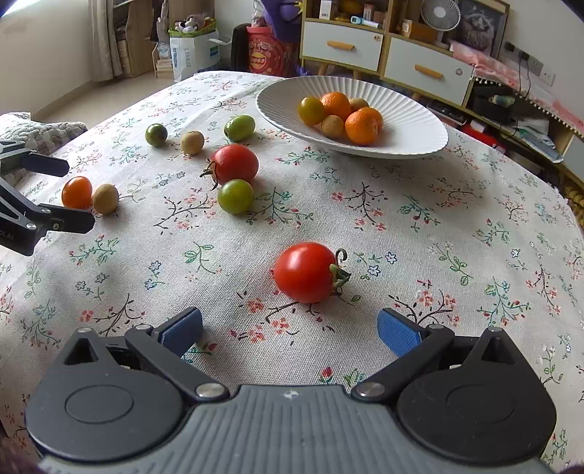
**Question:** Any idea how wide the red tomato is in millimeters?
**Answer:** 36

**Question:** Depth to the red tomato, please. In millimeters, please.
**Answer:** 147

